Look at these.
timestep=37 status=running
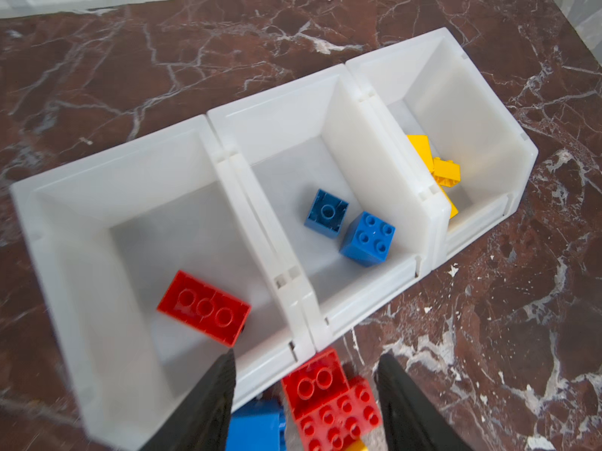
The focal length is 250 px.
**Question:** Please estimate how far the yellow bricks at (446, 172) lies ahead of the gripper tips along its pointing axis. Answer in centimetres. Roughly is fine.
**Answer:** Around 21 centimeters

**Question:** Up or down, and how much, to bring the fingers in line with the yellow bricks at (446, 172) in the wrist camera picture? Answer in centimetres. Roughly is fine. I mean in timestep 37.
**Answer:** Up: 1 centimeter

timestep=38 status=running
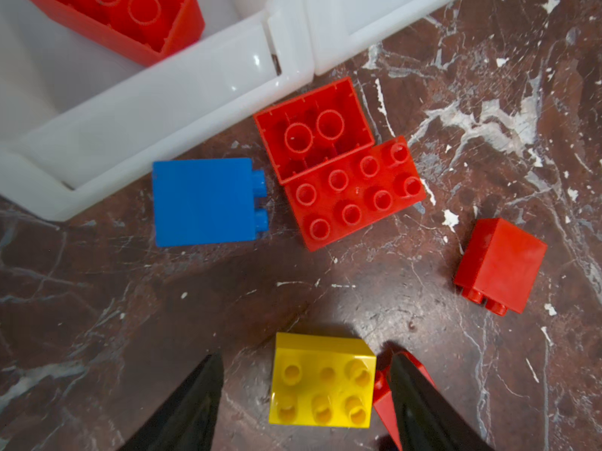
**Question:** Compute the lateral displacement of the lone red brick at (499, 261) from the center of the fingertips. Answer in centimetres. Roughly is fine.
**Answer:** Right: 10 centimeters

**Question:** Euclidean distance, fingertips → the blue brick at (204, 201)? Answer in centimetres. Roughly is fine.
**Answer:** Around 7 centimeters

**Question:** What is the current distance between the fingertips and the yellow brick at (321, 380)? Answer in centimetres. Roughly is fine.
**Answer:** Around 3 centimeters

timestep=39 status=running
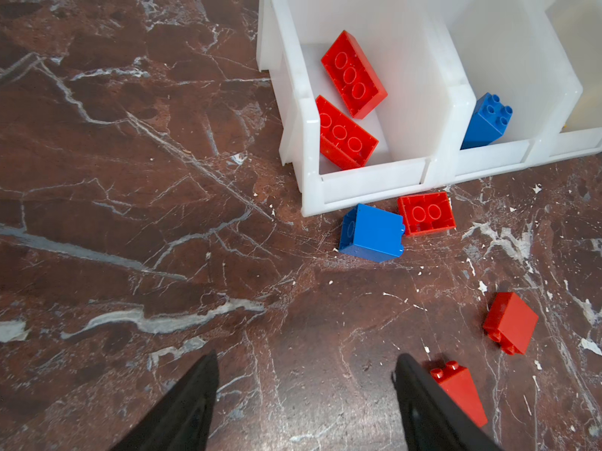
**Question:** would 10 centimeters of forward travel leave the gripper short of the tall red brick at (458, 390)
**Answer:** No

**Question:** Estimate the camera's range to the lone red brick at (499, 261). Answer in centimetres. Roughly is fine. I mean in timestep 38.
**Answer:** Around 13 centimeters

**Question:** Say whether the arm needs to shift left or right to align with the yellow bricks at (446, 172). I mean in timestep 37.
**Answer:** Right

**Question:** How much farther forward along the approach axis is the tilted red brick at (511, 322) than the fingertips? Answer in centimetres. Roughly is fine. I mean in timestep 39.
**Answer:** Around 10 centimeters

